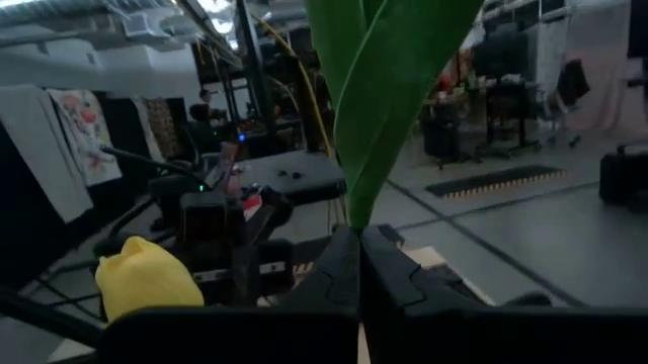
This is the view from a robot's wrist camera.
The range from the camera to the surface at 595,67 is 3.72 metres.
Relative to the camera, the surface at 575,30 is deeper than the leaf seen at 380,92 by 3.71 metres.
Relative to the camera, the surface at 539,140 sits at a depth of 4.34 metres.
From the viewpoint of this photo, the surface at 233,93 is 4.18 metres away.
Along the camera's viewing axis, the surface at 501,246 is 2.29 metres out.
